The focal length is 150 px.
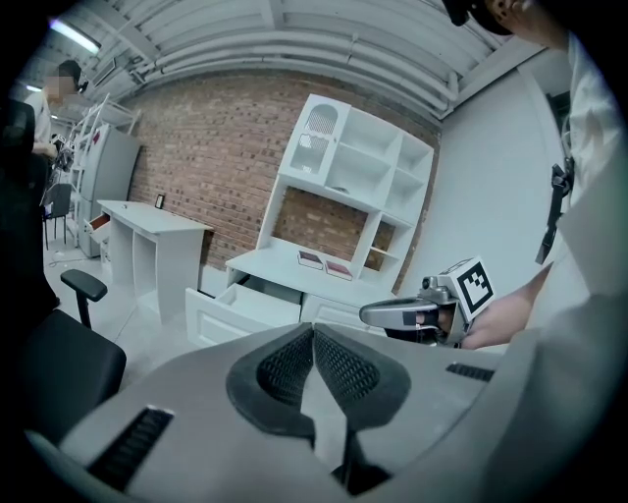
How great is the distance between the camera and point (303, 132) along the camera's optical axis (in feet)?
2.627

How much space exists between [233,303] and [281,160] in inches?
44.54

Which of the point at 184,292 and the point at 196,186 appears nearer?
the point at 184,292

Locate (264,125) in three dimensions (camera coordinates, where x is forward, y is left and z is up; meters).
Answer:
(1.061, 0.437, 1.132)

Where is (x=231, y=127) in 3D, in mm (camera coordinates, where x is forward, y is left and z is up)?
(1041, 767, 1161)

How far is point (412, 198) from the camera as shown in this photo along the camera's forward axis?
0.998 meters

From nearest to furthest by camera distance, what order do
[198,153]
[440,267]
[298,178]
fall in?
1. [298,178]
2. [440,267]
3. [198,153]

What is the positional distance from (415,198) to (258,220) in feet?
4.175

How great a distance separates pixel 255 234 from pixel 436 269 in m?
1.532

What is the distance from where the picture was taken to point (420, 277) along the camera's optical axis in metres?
1.128

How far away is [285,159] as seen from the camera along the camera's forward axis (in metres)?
0.831

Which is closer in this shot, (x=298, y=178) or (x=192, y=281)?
(x=298, y=178)

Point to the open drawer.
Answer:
(235,306)

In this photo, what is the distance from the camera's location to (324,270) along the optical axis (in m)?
0.987

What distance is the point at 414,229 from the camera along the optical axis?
935mm

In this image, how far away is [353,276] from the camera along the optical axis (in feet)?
3.374

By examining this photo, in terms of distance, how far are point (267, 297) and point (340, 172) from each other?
103.7 cm

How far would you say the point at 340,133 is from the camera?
2.632 feet
